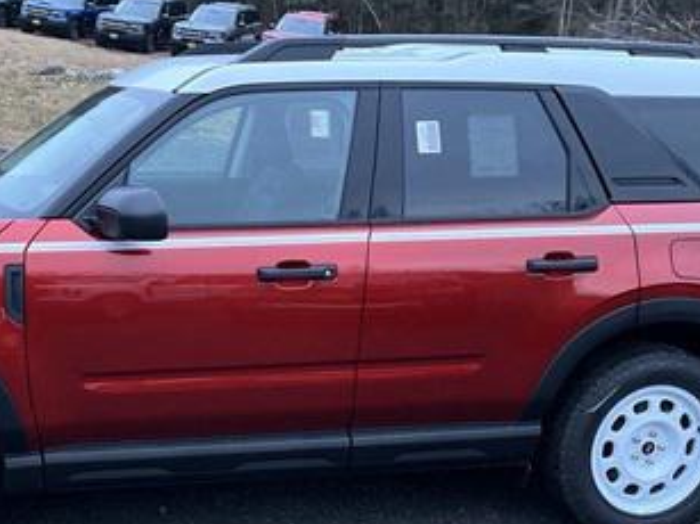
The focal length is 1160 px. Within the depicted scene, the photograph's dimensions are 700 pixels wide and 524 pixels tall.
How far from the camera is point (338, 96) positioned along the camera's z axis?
167 inches

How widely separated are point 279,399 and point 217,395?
0.73 feet

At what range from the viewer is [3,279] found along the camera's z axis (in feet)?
12.2

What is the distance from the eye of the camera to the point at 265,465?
4063mm

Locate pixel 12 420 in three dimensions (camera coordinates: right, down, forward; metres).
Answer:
(-1.13, 0.53, 3.76)

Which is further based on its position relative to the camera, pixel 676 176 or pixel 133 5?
pixel 133 5

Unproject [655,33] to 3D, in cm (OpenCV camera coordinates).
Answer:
(1158, -875, 4639)

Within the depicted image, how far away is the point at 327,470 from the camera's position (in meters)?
4.16

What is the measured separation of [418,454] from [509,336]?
54 centimetres

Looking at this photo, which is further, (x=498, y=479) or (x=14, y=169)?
(x=498, y=479)

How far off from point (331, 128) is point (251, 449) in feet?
3.92

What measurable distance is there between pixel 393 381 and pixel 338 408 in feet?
0.72

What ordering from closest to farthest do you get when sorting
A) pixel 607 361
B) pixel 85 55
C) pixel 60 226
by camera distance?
1. pixel 60 226
2. pixel 607 361
3. pixel 85 55

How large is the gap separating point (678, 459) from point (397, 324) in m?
1.27

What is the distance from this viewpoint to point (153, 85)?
428cm

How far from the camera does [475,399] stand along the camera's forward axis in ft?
14.1

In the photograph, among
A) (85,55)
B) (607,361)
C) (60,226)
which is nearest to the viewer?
(60,226)

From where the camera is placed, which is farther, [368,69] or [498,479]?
[498,479]

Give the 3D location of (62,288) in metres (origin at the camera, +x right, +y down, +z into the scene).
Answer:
(-0.95, 0.09, 3.74)

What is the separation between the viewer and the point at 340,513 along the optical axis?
15.1 ft

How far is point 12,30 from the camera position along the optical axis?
35480mm

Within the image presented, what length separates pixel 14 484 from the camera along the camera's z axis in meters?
3.82

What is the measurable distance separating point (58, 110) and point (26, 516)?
61.3ft
